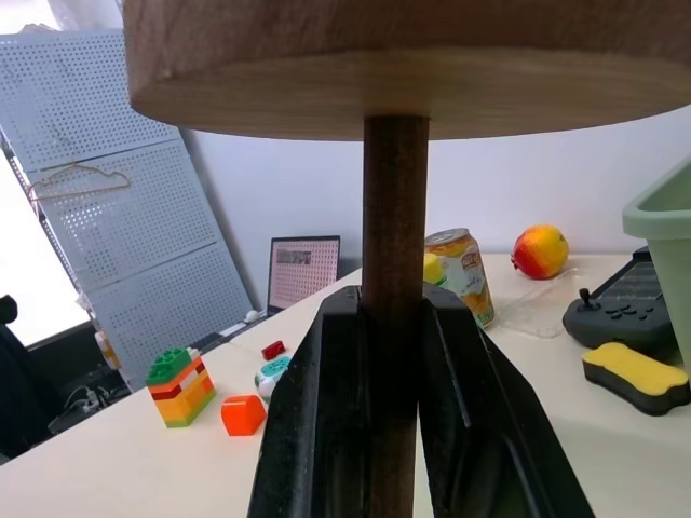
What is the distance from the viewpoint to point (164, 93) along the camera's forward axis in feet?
0.204

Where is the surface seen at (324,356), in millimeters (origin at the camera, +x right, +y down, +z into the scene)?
(-3, 15, 68)

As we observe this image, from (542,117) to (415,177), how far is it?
2.8 cm

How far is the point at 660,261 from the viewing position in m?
0.266

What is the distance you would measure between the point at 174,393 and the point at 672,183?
520mm

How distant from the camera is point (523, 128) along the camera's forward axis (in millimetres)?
96

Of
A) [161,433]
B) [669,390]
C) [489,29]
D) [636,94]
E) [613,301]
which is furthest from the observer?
[161,433]

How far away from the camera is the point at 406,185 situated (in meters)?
0.076

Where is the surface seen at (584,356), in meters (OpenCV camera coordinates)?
(0.208, 0.081, 0.362)

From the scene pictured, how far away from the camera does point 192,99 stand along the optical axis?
65mm

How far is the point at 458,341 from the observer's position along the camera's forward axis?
0.231 ft

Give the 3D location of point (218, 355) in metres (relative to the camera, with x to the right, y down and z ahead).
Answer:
(-0.196, 0.150, 0.683)

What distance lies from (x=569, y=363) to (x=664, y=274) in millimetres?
149

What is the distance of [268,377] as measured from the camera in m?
0.475

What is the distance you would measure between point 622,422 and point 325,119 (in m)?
0.337

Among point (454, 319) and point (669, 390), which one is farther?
point (669, 390)

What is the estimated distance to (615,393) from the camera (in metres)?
0.332

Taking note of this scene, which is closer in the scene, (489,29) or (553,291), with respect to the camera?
(489,29)

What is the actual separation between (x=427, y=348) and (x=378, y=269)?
0.055 ft

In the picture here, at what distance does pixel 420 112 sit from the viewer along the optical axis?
0.073 meters

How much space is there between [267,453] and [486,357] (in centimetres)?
3.6

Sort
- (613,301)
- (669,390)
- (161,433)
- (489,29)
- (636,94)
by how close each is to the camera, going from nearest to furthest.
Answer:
(489,29), (636,94), (669,390), (613,301), (161,433)

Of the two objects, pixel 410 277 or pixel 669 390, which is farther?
pixel 669 390
